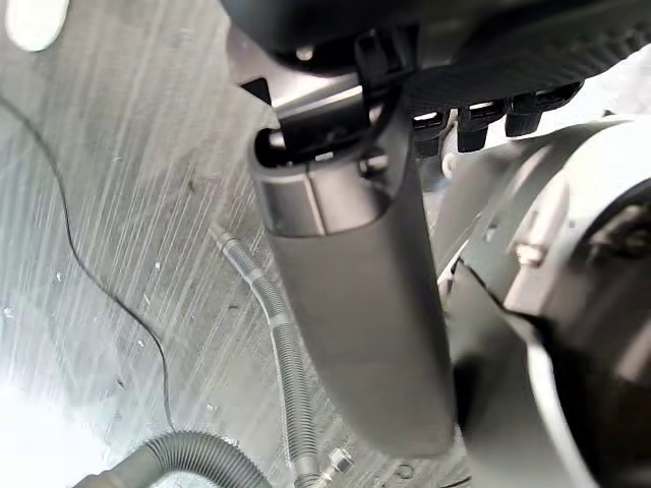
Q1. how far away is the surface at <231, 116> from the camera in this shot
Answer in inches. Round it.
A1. That's 26 inches.

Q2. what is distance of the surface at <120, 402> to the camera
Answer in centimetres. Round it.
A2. It's roughly 84 centimetres from the lens.

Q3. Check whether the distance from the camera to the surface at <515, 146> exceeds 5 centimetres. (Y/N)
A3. Y

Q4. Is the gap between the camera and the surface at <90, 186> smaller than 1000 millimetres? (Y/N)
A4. Y

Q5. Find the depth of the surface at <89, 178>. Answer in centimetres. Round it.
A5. Roughly 72 centimetres.

